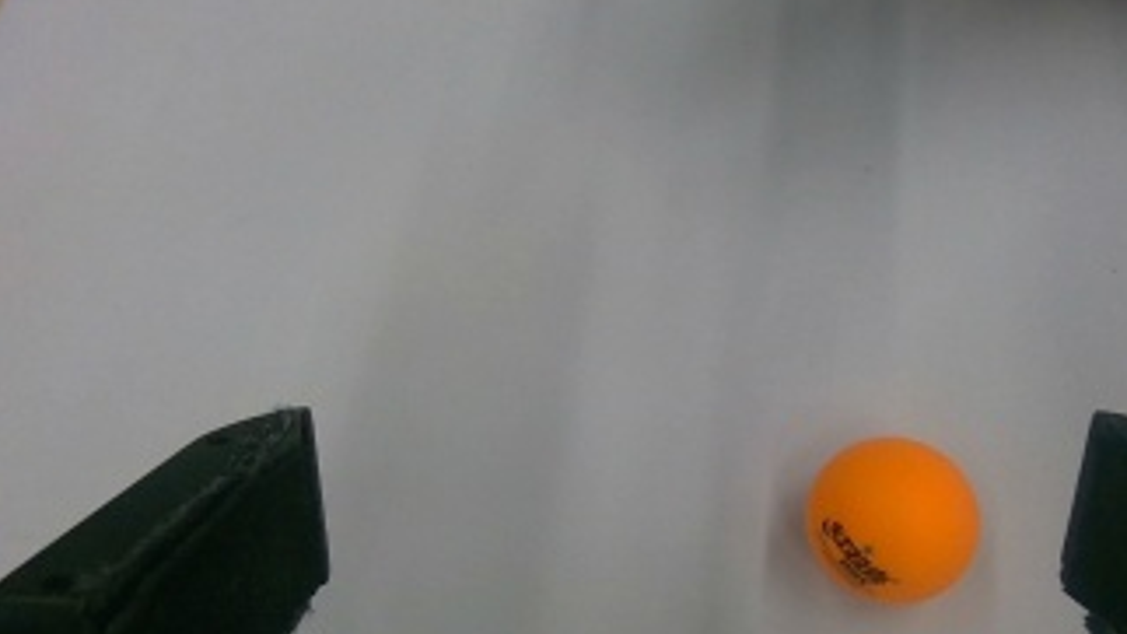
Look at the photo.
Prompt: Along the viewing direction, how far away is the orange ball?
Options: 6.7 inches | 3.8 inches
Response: 6.7 inches

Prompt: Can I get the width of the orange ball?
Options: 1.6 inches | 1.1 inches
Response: 1.6 inches

